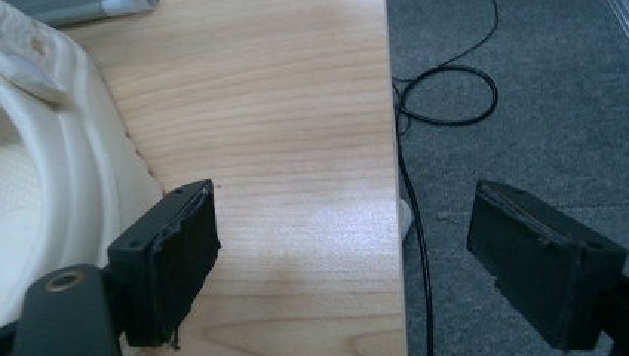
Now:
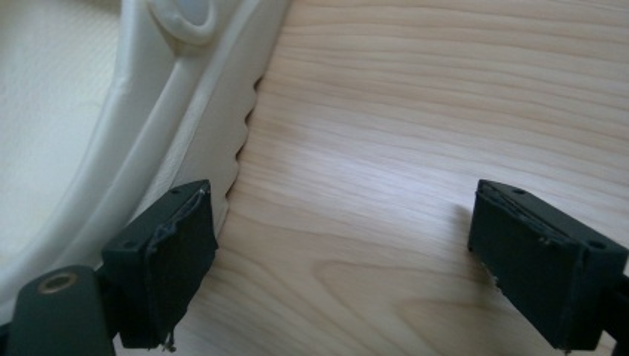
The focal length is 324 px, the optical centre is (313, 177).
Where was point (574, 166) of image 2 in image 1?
[234, 172]
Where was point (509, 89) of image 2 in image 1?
[195, 133]
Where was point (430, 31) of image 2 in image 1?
[146, 110]
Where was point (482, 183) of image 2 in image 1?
on the gripper
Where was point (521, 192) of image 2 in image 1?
on the gripper
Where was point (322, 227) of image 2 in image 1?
hidden
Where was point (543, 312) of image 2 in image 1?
on the gripper
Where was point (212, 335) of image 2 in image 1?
out of view
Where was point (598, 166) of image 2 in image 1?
[249, 167]
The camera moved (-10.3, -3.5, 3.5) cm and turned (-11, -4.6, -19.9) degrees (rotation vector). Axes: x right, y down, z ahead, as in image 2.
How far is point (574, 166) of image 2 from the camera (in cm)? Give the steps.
Same point in image 1: (234, 172)
Lens distortion: small
Without the rotation = (234, 172) rotated by (11, 4.6, 19.9) degrees = (276, 88)
Parallax in x = 276 - 574 = -298 px
Pixels from centre = 276 - 313 = -37 px
Depth = (focal length * move right - pixels from centre * move ahead) / parallax = (324 * (-10.3) - (-37) * 3.5) / (-298) = (-3337.2 - (-129.5)) / (-298) = -3207.7 / (-298) = 10.8 cm
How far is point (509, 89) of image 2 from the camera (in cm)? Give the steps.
Same point in image 1: (195, 133)
Lens distortion: small
Without the rotation = (195, 133) rotated by (11, 4.6, 19.9) degrees = (251, 35)
Parallax in x = 251 - 509 = -258 px
Pixels from centre = 251 - 313 = -62 px
Depth = (focal length * move right - pixels from centre * move ahead) / parallax = (324 * (-10.3) - (-62) * 3.5) / (-258) = (-3337.2 - (-217)) / (-258) = -3120.2 / (-258) = 12.1 cm
